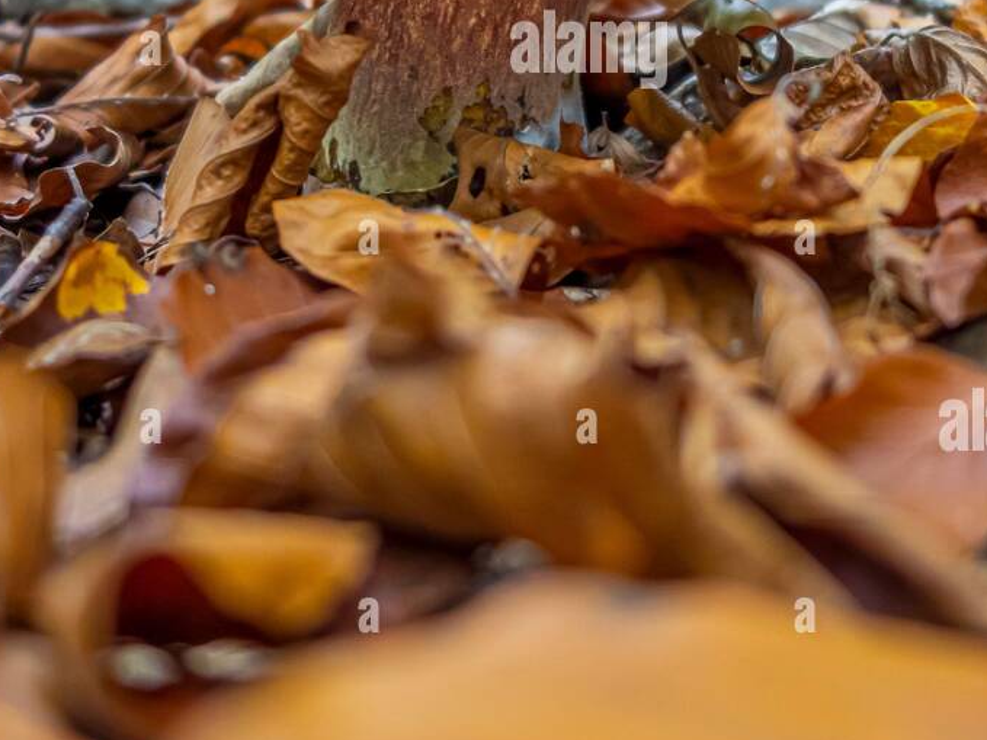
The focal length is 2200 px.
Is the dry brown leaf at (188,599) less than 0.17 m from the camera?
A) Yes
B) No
B
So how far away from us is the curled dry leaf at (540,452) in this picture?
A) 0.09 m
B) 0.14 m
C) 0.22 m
C
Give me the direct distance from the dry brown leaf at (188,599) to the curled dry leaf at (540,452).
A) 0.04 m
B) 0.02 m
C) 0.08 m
A
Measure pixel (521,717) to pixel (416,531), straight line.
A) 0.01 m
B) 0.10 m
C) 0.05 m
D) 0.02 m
C
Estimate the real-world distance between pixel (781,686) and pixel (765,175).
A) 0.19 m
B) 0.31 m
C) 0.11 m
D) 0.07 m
C
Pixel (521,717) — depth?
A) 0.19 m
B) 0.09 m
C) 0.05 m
A
